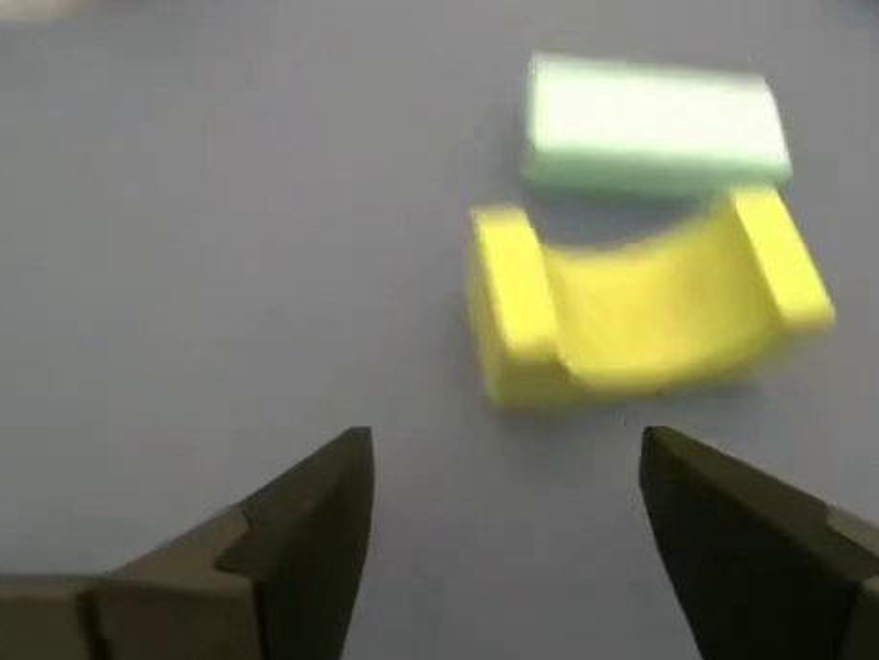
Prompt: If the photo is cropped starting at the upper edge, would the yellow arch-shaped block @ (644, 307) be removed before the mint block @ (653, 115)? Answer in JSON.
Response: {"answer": "no"}

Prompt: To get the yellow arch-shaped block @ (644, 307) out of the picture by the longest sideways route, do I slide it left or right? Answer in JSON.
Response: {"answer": "left"}

